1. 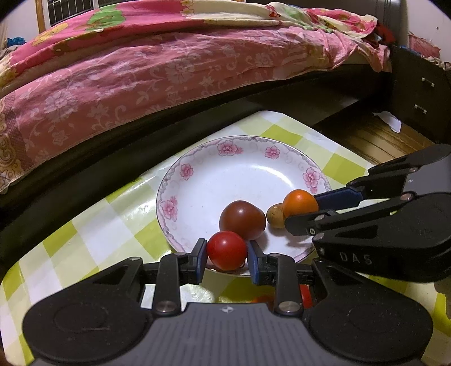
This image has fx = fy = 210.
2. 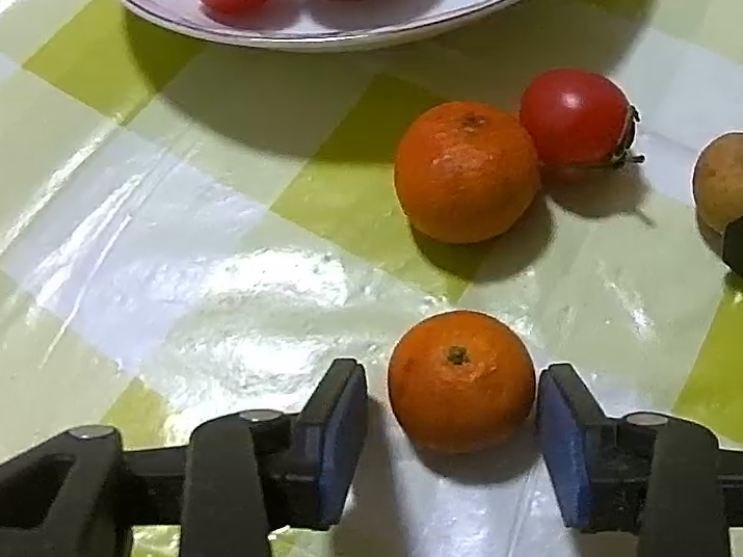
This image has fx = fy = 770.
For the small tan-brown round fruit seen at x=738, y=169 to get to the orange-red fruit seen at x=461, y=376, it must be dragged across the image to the left.
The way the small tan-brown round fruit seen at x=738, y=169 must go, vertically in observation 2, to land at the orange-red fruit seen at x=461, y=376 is down.
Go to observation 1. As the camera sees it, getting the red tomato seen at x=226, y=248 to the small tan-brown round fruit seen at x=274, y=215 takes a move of 45 mm right, 17 mm up and 55 mm forward.
